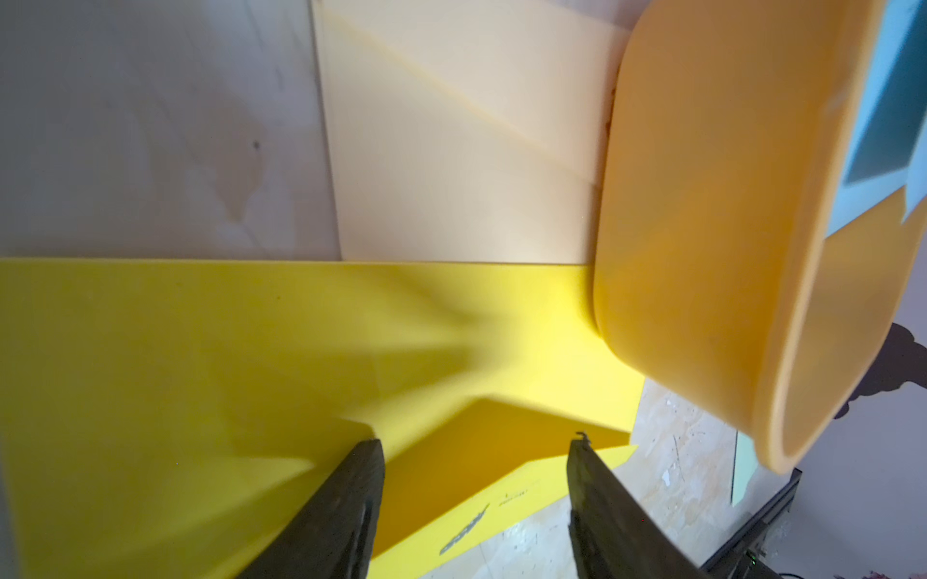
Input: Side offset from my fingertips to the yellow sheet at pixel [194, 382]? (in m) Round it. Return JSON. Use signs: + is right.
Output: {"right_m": -0.06}
